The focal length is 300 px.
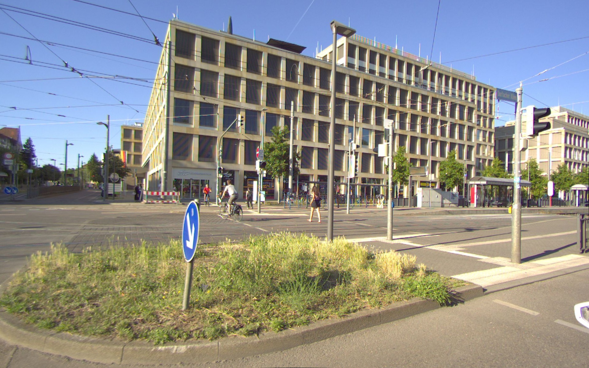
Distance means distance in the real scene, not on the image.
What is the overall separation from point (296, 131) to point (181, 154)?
604 inches

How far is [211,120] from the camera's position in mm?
35994

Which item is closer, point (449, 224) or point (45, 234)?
point (45, 234)

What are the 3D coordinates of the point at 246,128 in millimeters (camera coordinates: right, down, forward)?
(-6308, -6980, 38207)

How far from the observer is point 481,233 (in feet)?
35.0

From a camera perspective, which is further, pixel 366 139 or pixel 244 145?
pixel 366 139

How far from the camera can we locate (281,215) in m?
16.8

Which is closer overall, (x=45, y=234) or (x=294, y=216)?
(x=45, y=234)

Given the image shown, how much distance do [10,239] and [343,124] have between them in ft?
136

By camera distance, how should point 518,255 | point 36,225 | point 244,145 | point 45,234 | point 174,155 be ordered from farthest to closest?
point 244,145 > point 174,155 > point 36,225 > point 45,234 > point 518,255

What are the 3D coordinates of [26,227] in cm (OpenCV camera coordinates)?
(-917, 135, 1025)

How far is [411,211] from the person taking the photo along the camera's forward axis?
20589mm

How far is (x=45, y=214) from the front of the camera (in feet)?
46.6

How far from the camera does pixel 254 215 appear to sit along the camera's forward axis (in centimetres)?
1629

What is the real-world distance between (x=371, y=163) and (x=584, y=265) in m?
42.9

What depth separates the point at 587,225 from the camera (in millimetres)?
7903

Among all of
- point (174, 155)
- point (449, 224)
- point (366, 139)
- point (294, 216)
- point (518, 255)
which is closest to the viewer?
point (518, 255)

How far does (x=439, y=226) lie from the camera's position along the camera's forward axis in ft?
44.0

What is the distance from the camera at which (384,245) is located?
790cm

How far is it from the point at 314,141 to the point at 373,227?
31.6 m

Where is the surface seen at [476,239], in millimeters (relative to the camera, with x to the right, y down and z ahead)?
(5546, 1569, 9319)

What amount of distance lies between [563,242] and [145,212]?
58.1 feet

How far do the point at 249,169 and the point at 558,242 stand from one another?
106 feet
